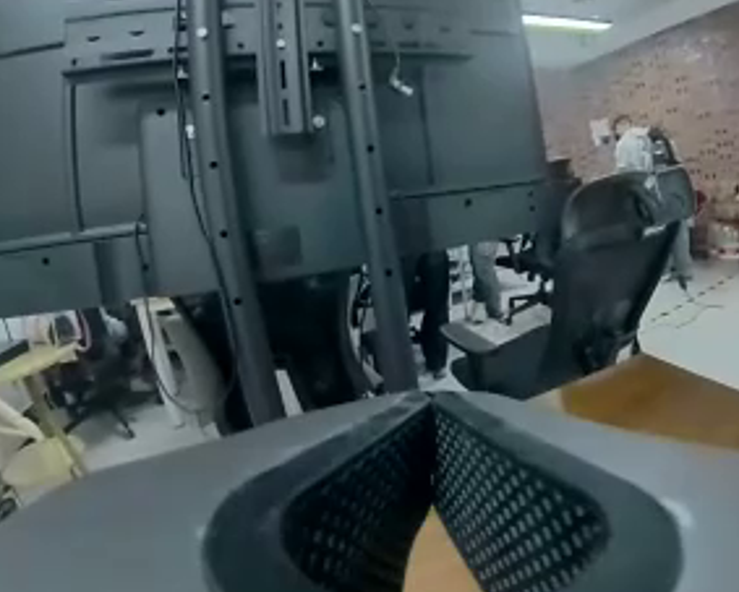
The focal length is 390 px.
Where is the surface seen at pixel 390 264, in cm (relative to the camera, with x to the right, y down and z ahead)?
(2.9, -4.4, 56.6)

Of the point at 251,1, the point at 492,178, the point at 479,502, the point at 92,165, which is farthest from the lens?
the point at 492,178

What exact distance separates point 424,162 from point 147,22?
50.3 cm

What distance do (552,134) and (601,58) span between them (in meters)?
1.061

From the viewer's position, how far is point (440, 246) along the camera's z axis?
26.79 inches

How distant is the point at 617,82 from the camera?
308.4 centimetres

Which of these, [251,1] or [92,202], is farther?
[92,202]

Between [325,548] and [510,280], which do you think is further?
[510,280]

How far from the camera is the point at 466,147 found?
0.685m

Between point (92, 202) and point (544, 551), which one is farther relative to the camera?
point (92, 202)

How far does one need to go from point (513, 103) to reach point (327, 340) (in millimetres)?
795

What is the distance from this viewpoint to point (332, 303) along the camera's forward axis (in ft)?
3.688

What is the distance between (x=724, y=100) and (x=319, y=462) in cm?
397.8

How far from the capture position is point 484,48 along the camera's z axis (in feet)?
2.136

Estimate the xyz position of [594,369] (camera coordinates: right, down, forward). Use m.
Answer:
(0.591, 0.219, 0.969)

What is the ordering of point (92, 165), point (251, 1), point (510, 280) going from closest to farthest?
1. point (251, 1)
2. point (92, 165)
3. point (510, 280)

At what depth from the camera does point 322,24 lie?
0.508 m

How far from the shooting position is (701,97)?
239.5 cm

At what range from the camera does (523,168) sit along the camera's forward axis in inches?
28.42

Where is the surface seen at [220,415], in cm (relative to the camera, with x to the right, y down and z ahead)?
(-44.2, 36.4, 118.3)

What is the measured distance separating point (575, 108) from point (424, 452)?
4.637 m

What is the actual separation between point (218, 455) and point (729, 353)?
2584 millimetres

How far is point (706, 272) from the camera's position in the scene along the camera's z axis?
2786 mm
